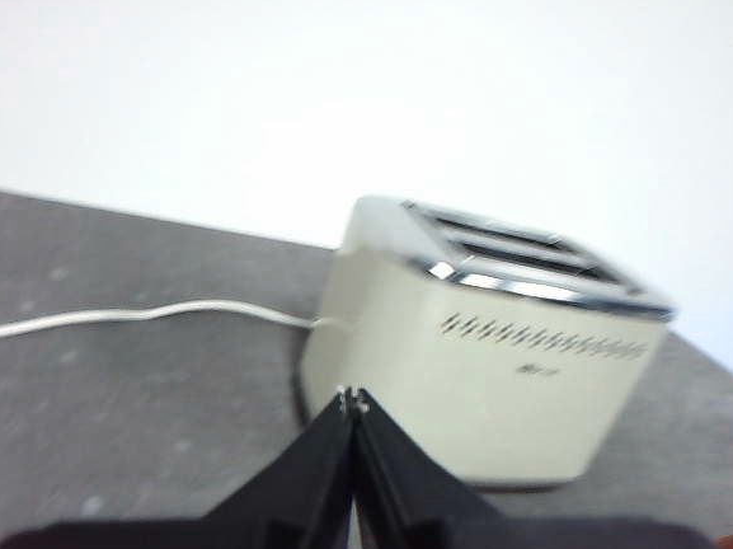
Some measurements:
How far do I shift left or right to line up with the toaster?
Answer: That's 3.8 in to the right.
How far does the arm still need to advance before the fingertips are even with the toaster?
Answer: Something like 8.8 in.
